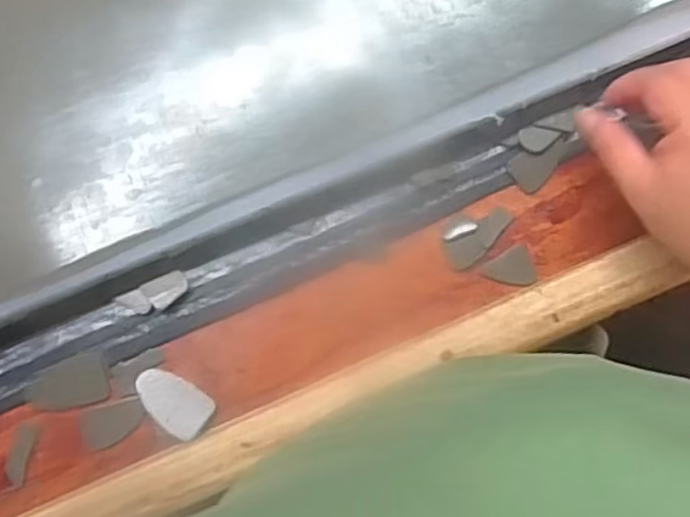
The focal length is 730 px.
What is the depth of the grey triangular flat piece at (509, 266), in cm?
43.4
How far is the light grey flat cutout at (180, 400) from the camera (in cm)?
42.0
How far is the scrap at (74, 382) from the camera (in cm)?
42.1
